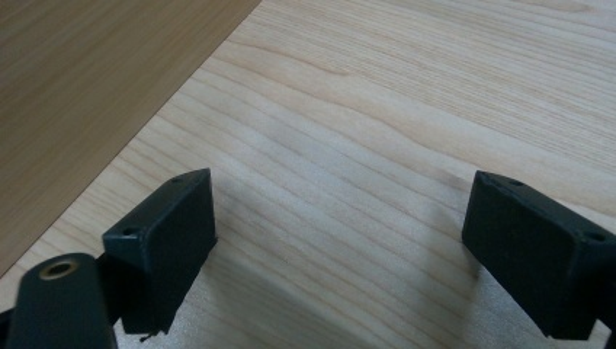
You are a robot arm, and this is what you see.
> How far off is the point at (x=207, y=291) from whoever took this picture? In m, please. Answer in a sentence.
The point at (x=207, y=291) sits 0.100 metres from the camera.
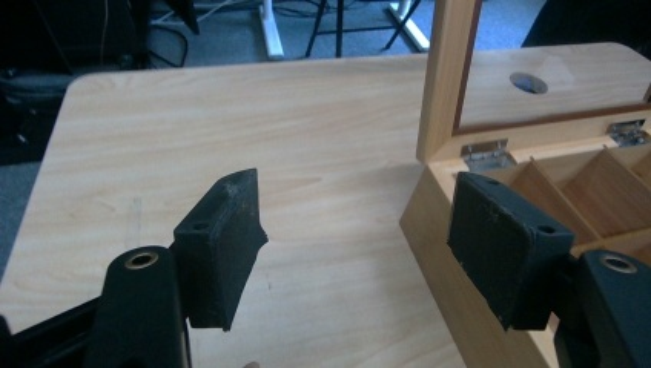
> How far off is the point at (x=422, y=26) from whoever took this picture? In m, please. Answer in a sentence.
The point at (x=422, y=26) sits 1.786 metres from the camera.
